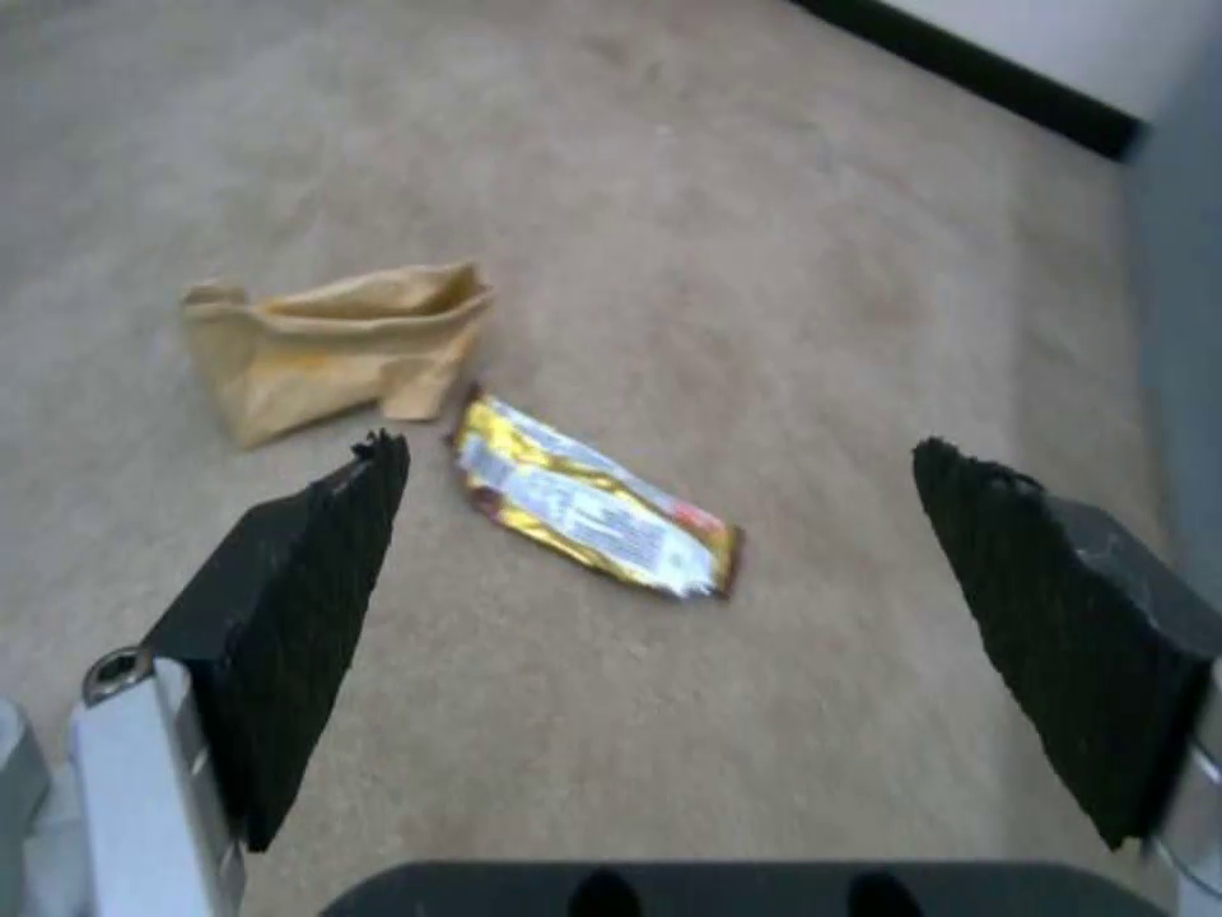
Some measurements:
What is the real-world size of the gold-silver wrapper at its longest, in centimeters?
20.0
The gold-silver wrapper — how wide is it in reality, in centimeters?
6.9
